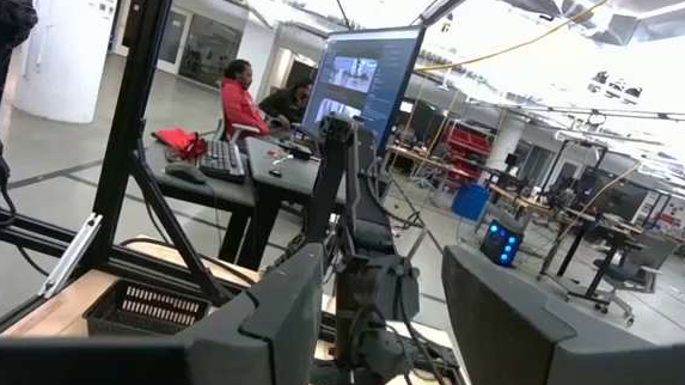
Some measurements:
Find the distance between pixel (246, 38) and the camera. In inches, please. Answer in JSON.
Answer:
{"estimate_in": 213.5}
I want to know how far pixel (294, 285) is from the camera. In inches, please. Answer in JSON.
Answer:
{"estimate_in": 3.1}
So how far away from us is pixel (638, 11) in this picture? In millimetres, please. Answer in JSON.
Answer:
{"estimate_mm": 3687}
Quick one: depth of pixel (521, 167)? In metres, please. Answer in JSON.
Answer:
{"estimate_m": 5.524}
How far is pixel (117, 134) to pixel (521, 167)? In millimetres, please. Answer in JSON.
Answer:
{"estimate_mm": 5694}
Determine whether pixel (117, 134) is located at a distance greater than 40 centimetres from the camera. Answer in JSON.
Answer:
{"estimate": true}
